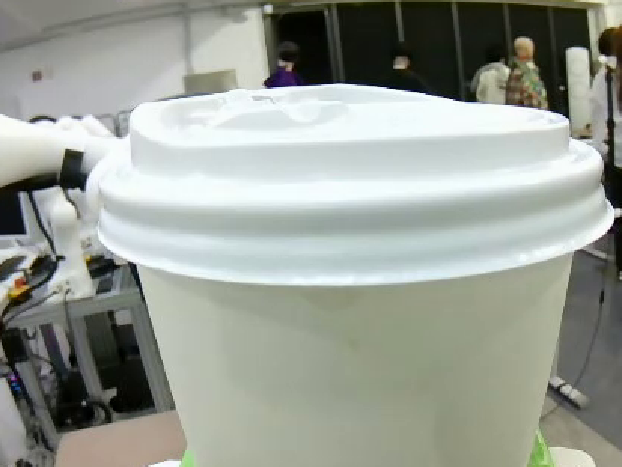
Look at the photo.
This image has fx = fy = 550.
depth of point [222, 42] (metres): 6.12
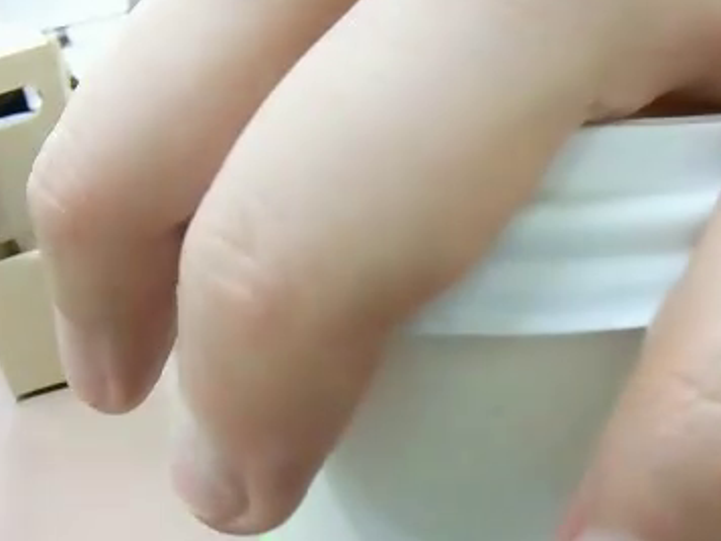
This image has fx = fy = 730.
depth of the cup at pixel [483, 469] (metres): 0.08
